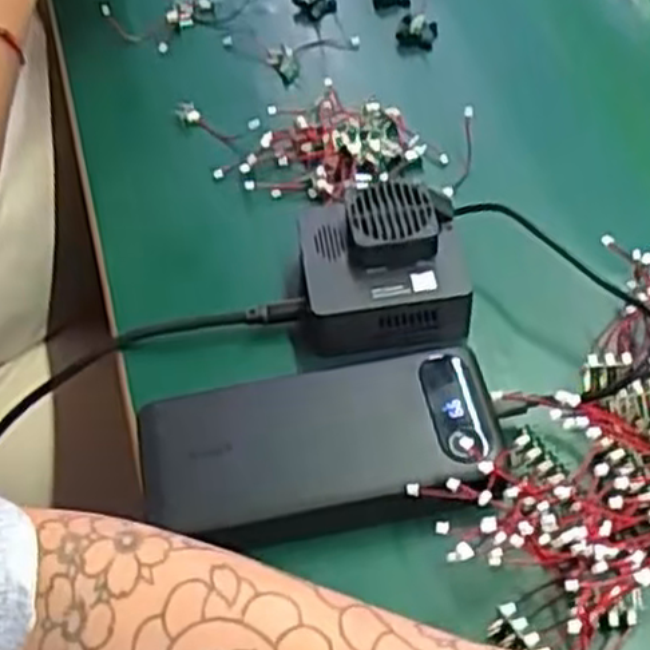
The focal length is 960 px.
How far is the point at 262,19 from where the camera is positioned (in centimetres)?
67.2

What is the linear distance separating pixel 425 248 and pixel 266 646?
0.216 meters

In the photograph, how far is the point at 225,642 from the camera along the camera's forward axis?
319 millimetres

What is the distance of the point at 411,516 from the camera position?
1.325 feet

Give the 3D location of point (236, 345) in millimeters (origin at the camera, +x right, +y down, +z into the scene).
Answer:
(-45, 12, 489)

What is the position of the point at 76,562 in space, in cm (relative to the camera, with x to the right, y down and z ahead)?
(-8.9, 8.5, 33.6)

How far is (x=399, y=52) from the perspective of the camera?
2.100ft

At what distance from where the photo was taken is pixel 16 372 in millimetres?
662

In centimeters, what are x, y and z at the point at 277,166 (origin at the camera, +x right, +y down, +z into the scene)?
(-2.7, -8.7, 56.4)

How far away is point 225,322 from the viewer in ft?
1.579

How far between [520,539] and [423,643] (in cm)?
7.0

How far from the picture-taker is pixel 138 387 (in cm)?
50.2

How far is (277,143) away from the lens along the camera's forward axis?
1.841 ft

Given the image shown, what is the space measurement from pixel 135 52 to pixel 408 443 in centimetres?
36.8

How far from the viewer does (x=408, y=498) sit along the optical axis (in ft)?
1.293
